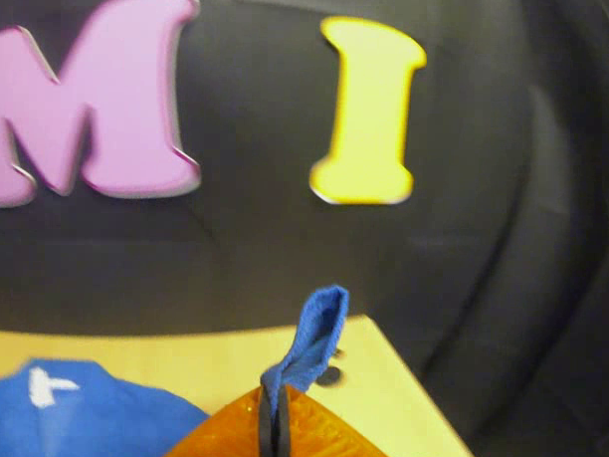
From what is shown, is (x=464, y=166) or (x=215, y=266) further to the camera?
(x=464, y=166)

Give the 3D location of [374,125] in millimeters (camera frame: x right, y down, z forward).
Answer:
(109, -175, 453)

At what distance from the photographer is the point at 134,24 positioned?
278 mm

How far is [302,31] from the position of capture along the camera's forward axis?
1.170 feet

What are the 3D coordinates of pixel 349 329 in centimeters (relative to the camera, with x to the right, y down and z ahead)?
(9.2, 22.0, 59.0)

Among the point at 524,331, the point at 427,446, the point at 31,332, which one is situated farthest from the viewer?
the point at 524,331

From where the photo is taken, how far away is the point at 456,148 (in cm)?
52.0

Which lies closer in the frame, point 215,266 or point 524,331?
point 215,266

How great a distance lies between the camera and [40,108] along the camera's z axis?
280 millimetres

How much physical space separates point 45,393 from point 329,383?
480mm

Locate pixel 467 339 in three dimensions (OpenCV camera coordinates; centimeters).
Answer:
(43.7, 31.8, 71.7)

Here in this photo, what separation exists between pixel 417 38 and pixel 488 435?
1049 millimetres

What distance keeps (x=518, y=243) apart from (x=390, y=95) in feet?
1.58

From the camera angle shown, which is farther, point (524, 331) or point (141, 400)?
point (524, 331)

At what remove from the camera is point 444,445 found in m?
0.32

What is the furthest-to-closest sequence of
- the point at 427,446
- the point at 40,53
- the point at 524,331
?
the point at 524,331 > the point at 427,446 > the point at 40,53

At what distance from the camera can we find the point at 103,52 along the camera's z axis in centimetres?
28.0

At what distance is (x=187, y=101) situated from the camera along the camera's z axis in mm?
353

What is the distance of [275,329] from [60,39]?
2.150 feet

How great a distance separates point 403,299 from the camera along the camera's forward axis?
0.65 meters

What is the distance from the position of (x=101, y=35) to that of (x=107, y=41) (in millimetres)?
15

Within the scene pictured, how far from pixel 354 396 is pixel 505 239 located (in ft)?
1.72

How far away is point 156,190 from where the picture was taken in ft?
1.29
